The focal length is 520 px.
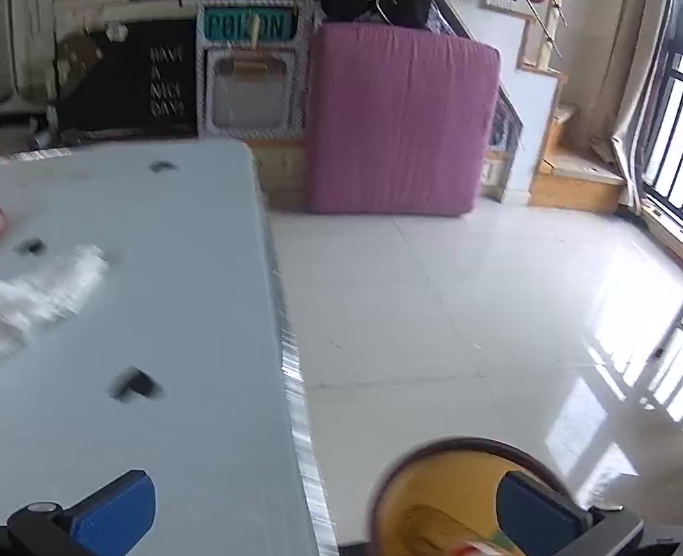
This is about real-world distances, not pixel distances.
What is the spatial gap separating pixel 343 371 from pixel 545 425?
575 millimetres

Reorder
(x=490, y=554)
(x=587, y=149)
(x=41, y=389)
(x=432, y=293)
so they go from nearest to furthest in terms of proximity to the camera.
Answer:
1. (x=41, y=389)
2. (x=490, y=554)
3. (x=432, y=293)
4. (x=587, y=149)

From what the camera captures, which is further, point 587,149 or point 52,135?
point 587,149

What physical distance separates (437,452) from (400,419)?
724 millimetres

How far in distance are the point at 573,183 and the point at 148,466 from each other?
263.6 centimetres

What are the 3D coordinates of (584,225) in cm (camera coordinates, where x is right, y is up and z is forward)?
(122.4, 29.5, 241.2)

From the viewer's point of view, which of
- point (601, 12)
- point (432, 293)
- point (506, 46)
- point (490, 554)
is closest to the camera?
point (490, 554)

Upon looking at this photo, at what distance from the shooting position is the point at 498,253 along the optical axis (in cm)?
202.8

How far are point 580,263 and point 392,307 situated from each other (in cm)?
99.0

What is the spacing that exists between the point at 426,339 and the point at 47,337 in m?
1.327

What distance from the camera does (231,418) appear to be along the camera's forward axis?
24.6cm

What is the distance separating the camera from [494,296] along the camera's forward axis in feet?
5.783

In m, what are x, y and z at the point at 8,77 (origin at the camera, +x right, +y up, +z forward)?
(-1.588, 1.047, 2.008)

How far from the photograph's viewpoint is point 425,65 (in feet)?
6.012

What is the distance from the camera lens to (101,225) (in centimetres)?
40.4

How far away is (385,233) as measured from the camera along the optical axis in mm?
2036

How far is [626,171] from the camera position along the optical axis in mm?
2483

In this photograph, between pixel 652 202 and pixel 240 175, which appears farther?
pixel 652 202

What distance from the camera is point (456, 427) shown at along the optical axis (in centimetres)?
125.0

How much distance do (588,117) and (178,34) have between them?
7.384 feet

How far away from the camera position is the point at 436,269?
1856mm

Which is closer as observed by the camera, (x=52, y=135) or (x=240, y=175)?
(x=240, y=175)

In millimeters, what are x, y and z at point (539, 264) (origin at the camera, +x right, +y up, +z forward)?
(801, 70, 1997)
